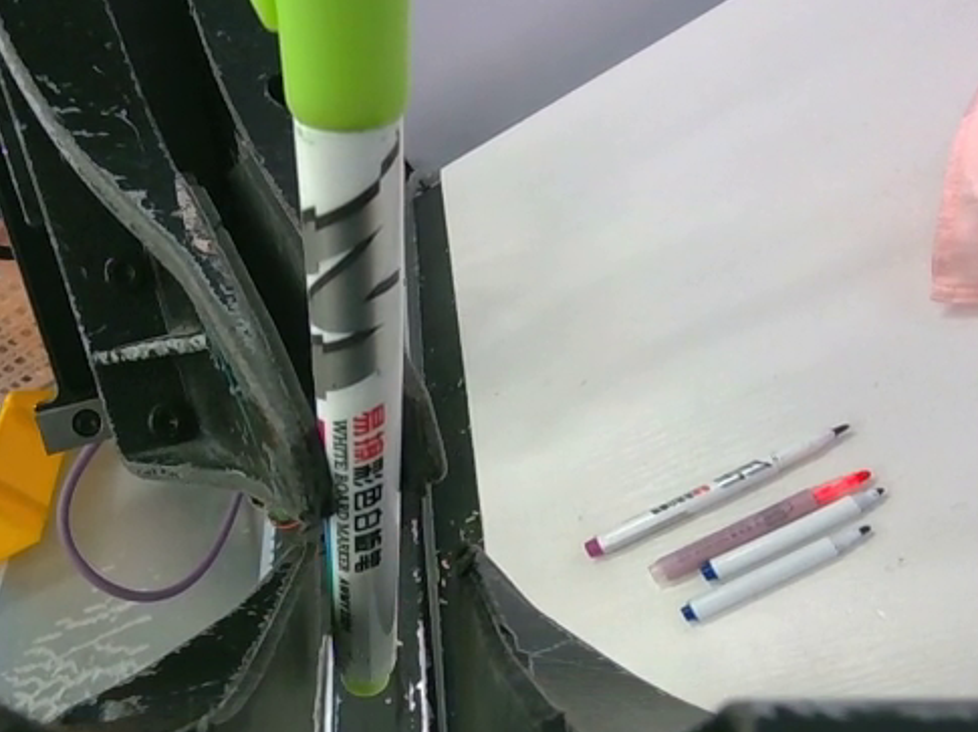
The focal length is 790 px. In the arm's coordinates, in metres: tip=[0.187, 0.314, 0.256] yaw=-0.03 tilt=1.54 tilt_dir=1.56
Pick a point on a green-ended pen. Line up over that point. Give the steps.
Green-ended pen: at (343, 29)
Spot straight below the gripper: (385, 555)
Offset right in the image ≈ 0.051 m, ignoring height (the point only appears left of the landing spot because of the viewpoint)
Offset up in the image ≈ -0.012 m, ignoring height (the point only appears above the landing spot because of the viewpoint)
Image right, in the arm's axes = (cos(yaw), sin(yaw)) = (cos(-0.03), sin(-0.03)) = (1.000, -0.030)
Image up, in the arm's axes = (-sin(yaw), cos(yaw)) = (0.030, 1.000)
Move = offset right × image right + offset up × image up = 0.051 × (1.000, -0.030) + (-0.012) × (0.030, 1.000) = (0.051, -0.014) m
New position = tip + move = (0.187, 0.314) + (0.051, -0.014) = (0.238, 0.300) m
Length of the move = √(0.051² + (-0.014)²) = 0.053 m
Lined up before the move (within 0.02 m)? 0.053 ≥ 0.02, so no
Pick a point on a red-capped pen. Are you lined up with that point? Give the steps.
Red-capped pen: at (684, 563)
Spot straight below the gripper: (385, 555)
Offset right in the image ≈ 0.014 m
Offset up in the image ≈ 0.109 m
Image right, in the arm's axes = (cos(yaw), sin(yaw)) = (cos(-0.03), sin(-0.03)) = (1.000, -0.030)
Image up, in the arm's axes = (-sin(yaw), cos(yaw)) = (0.030, 1.000)
Move = offset right × image right + offset up × image up = 0.014 × (1.000, -0.030) + 0.109 × (0.030, 1.000) = (0.017, 0.109) m
New position = tip + move = (0.187, 0.314) + (0.017, 0.109) = (0.204, 0.423) m
Length of the move = √(0.017² + 0.109²) = 0.110 m
Lined up (within 0.02 m)? 0.110 ≥ 0.02, so no
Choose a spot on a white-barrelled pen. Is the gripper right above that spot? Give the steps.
White-barrelled pen: at (765, 579)
Spot straight below the gripper: (385, 555)
Offset right in the image ≈ 0.045 m
Offset up in the image ≈ 0.093 m, ignoring height (the point only appears below the landing spot because of the viewpoint)
Image right, in the arm's axes = (cos(yaw), sin(yaw)) = (cos(-0.03), sin(-0.03)) = (1.000, -0.030)
Image up, in the arm's axes = (-sin(yaw), cos(yaw)) = (0.030, 1.000)
Move = offset right × image right + offset up × image up = 0.045 × (1.000, -0.030) + 0.093 × (0.030, 1.000) = (0.048, 0.092) m
New position = tip + move = (0.187, 0.314) + (0.048, 0.092) = (0.235, 0.406) m
Length of the move = √(0.048² + 0.092²) = 0.104 m
Lined up (within 0.02 m)? 0.104 ≥ 0.02, so no
